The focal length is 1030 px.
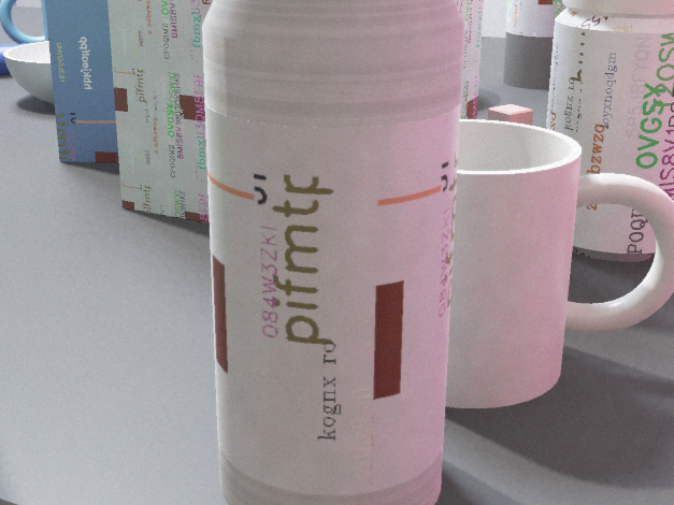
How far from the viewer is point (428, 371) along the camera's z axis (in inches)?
10.27

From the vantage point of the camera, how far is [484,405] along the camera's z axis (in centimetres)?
33.3

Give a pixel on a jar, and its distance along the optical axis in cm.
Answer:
[634, 97], 42.5 cm

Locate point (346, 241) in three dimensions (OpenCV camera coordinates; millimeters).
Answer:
(2, -3, 236)

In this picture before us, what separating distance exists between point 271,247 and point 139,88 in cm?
27.5

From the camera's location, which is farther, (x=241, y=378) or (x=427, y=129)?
(x=241, y=378)

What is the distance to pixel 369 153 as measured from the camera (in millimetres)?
229

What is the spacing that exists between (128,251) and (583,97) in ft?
0.69

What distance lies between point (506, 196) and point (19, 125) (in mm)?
468

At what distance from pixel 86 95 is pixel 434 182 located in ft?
1.28

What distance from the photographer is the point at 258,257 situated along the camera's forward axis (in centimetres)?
24.2

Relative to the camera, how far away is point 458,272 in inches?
12.47

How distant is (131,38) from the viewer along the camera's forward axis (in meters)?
0.48

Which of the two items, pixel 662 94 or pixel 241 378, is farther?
pixel 662 94

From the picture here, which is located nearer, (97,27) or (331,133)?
(331,133)

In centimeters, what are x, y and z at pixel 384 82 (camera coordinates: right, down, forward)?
(1.0, -3.7, 22.5)

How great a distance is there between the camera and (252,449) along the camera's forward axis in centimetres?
26.4

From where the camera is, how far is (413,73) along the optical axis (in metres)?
0.23
